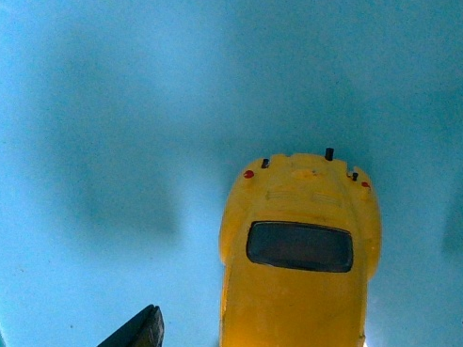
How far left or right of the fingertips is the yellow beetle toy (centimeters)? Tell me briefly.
From here, 0.5 cm left.
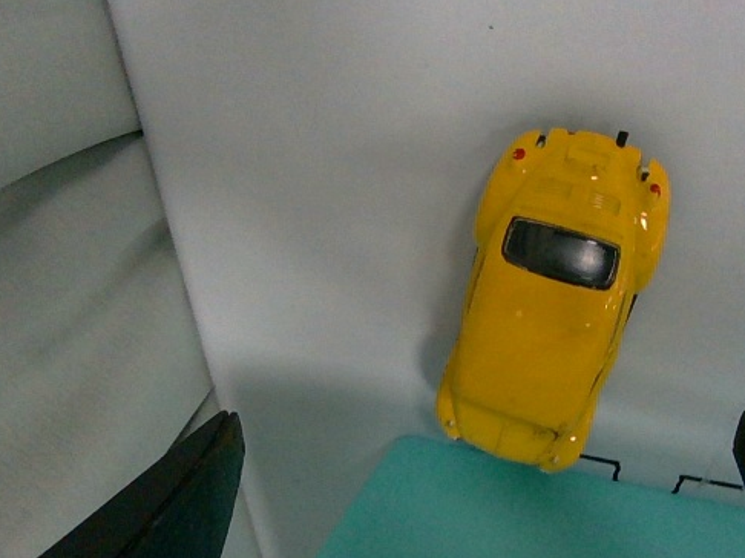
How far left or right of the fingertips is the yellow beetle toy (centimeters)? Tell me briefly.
From here, 2.2 cm right.
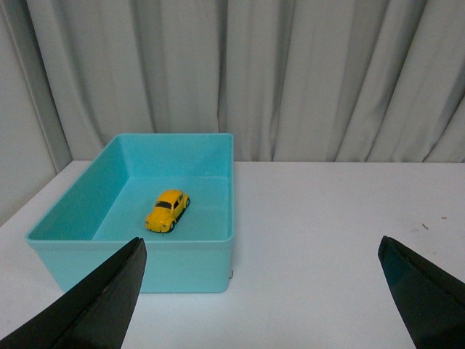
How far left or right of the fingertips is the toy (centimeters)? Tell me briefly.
From here, 11.0 cm left.
